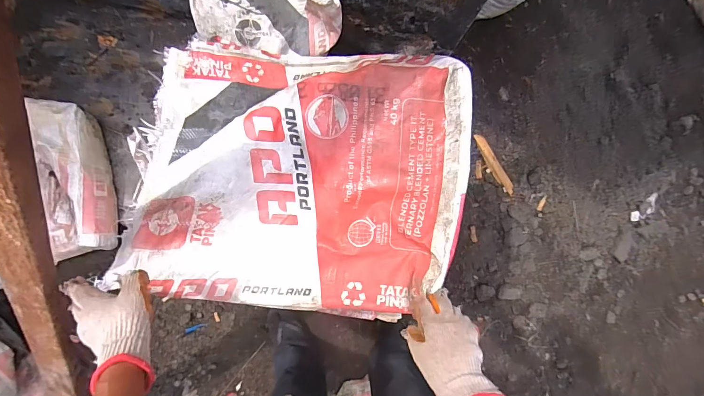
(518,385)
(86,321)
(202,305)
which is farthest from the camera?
(518,385)

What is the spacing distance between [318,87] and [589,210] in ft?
3.850

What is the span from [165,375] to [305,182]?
2.770ft

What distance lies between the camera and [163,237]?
573mm

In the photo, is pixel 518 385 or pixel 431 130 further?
pixel 518 385

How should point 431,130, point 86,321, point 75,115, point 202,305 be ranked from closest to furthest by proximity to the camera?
point 86,321, point 431,130, point 75,115, point 202,305

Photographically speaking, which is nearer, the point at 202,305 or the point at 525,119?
the point at 202,305

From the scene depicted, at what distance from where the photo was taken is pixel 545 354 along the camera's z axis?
1280 mm

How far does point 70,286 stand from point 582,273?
1.471 m

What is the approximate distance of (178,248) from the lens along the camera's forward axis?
58.2cm

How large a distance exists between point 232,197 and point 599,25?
1540 millimetres

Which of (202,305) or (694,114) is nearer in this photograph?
(202,305)

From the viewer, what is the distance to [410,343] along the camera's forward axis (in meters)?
0.515

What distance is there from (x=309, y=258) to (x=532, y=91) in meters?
1.126

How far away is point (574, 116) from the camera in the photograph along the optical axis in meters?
1.360

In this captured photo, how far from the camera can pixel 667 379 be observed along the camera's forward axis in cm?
133.1

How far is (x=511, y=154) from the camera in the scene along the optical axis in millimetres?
1311

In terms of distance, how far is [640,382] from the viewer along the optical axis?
4.308 feet

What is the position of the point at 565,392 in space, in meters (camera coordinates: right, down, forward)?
(0.748, 0.684, 1.278)

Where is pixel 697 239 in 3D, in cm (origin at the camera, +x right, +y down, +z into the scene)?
(133.3, 16.1, 142.6)

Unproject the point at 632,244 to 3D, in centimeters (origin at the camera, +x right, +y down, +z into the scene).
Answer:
(103.5, 17.1, 135.6)

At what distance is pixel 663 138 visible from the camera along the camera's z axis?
1.418m

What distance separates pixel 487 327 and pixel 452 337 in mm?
902
